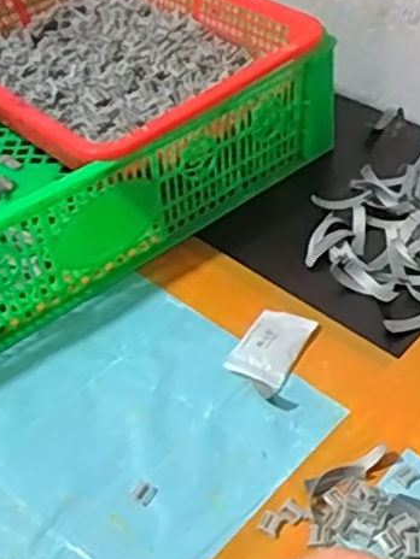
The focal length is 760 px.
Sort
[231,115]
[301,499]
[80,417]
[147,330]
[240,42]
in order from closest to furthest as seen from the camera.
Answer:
[301,499] → [80,417] → [147,330] → [231,115] → [240,42]

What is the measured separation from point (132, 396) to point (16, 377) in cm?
8.0

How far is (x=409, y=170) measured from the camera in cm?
62.0

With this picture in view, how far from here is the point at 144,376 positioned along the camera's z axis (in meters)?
0.50

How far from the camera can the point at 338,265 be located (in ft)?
1.81

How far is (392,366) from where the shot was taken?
1.597 ft

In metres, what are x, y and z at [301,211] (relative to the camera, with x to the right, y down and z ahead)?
(0.073, -0.054, 0.607)

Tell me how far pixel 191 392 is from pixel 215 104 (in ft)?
0.67

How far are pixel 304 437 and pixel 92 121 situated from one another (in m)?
0.34

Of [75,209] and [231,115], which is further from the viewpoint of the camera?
[231,115]

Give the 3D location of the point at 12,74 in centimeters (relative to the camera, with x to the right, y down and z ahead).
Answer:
(-16.8, -17.5, 68.7)

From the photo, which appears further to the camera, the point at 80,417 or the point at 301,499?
the point at 80,417

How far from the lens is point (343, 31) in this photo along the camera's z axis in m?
0.72

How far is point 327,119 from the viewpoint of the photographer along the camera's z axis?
26.00 inches

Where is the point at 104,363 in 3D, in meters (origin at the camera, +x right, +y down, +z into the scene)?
(-0.070, 0.056, 0.509)

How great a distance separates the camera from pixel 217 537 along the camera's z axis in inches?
15.83

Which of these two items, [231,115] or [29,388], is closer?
[29,388]

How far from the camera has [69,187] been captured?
499mm

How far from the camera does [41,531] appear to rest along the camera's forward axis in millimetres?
417

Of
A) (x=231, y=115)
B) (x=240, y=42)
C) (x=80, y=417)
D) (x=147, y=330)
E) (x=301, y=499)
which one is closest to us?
(x=301, y=499)

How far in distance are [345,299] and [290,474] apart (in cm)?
15.7

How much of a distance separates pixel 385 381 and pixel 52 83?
39.8 centimetres

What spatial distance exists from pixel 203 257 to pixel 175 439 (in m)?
0.17
